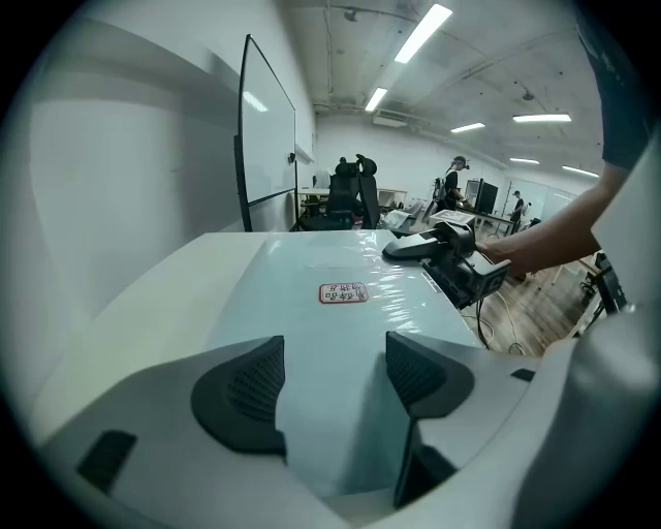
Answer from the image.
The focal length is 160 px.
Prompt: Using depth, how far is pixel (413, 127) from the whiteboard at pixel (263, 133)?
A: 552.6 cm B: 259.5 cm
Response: A

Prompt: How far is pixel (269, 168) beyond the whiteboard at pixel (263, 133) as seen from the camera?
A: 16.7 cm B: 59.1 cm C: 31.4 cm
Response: A

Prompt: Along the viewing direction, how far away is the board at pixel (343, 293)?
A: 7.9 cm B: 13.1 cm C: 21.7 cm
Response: B

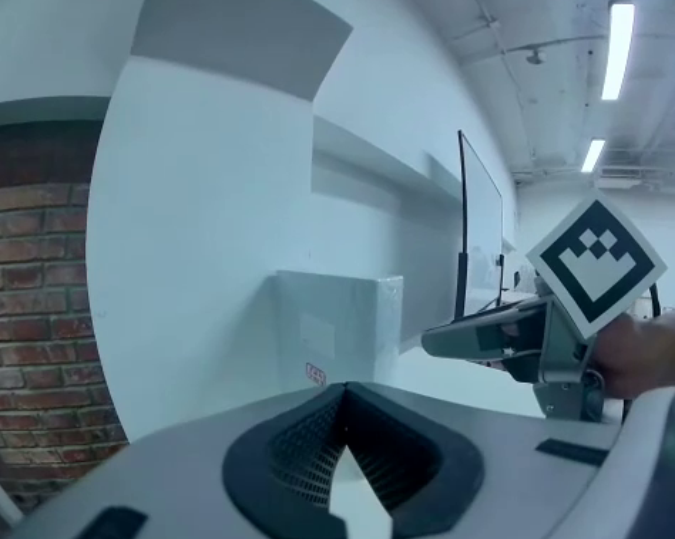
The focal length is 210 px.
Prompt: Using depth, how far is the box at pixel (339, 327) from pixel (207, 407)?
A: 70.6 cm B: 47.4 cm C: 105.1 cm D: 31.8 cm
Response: D

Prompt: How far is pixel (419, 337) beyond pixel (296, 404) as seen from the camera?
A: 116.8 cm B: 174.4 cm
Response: A

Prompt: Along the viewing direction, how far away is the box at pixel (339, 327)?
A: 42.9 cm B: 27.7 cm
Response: B

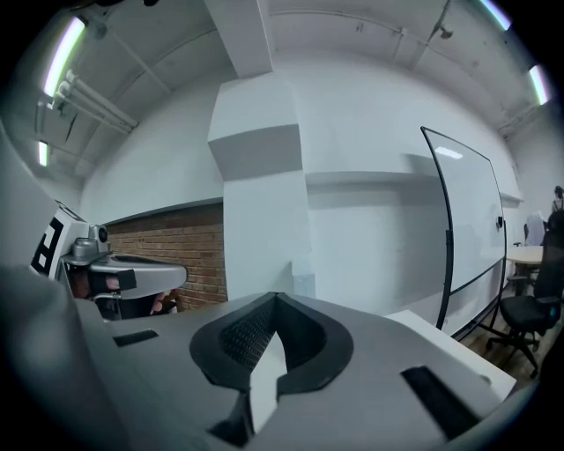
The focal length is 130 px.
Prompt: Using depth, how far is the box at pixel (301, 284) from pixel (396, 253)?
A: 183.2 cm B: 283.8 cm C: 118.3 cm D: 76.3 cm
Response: D

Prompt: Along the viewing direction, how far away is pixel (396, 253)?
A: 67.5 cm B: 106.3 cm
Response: A

